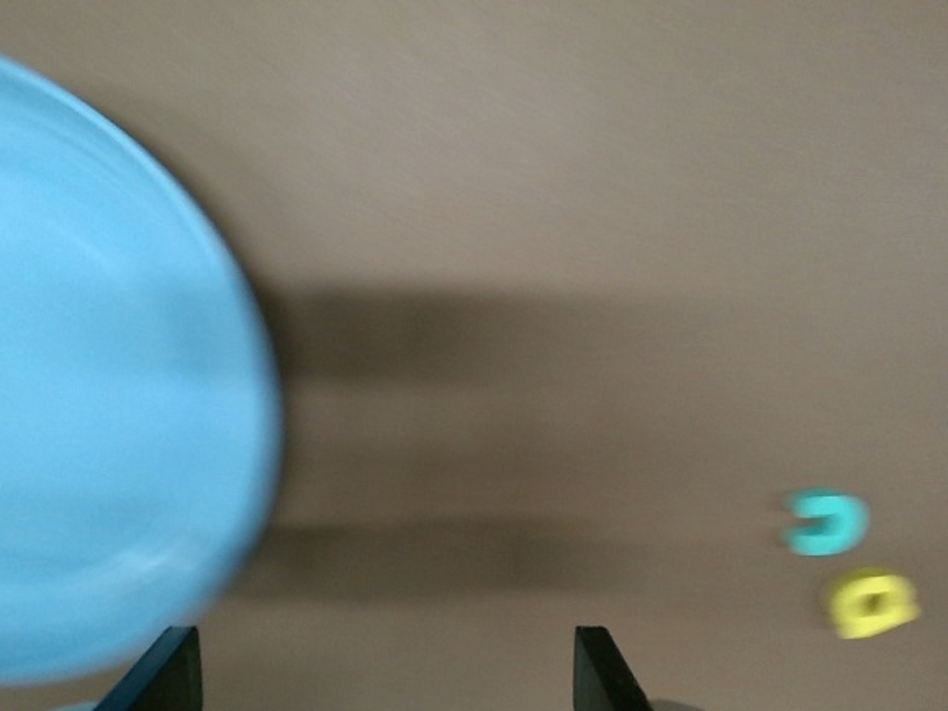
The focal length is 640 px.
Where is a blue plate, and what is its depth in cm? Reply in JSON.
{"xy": [90, 430], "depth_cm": 20.9}
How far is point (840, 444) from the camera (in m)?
0.226
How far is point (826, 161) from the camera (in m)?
0.199
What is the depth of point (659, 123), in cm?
19.4
